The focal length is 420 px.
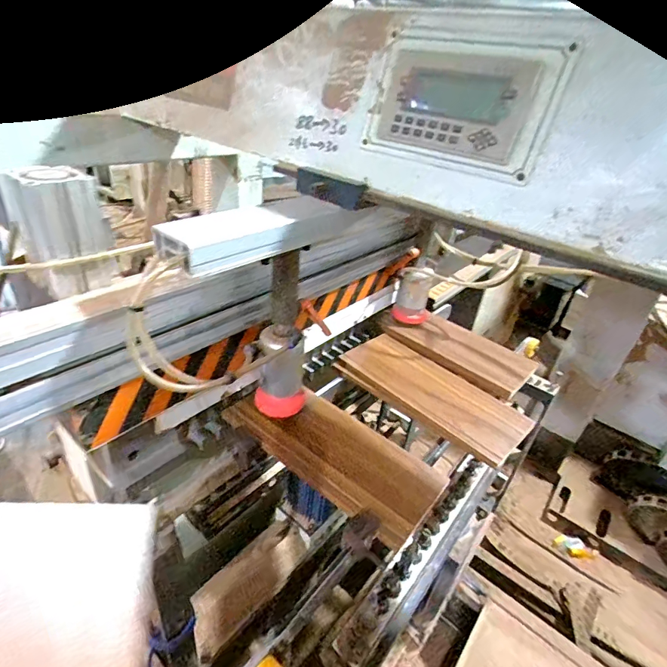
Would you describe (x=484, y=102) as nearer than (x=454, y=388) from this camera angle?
Yes

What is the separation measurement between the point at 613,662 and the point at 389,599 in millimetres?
1102

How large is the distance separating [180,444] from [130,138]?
2.123ft

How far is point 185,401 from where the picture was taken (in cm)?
58.2

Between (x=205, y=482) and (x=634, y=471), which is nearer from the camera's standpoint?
(x=205, y=482)

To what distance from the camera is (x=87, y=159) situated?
0.840 metres

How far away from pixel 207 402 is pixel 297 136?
415 mm

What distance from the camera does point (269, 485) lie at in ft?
2.563

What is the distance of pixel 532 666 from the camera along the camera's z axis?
1.033m

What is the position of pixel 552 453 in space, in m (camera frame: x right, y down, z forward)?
(0.998, 0.545, 1.899)

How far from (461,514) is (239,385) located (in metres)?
0.461

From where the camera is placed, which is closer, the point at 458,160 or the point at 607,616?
the point at 458,160

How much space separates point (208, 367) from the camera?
0.588 metres

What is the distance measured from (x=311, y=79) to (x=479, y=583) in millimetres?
1309

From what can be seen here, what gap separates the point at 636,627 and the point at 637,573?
0.276 metres

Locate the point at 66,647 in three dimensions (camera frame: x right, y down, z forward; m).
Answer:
(-0.167, 0.197, 0.262)

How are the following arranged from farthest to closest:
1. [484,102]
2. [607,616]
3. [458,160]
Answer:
[607,616] → [458,160] → [484,102]

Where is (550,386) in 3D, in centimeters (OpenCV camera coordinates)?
(52.6, 12.9, 101.1)

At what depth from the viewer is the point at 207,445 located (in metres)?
0.658

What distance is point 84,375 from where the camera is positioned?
0.455 meters

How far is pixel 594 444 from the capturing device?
1.836 metres

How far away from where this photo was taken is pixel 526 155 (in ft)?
1.447

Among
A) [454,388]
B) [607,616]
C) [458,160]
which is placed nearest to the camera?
[458,160]
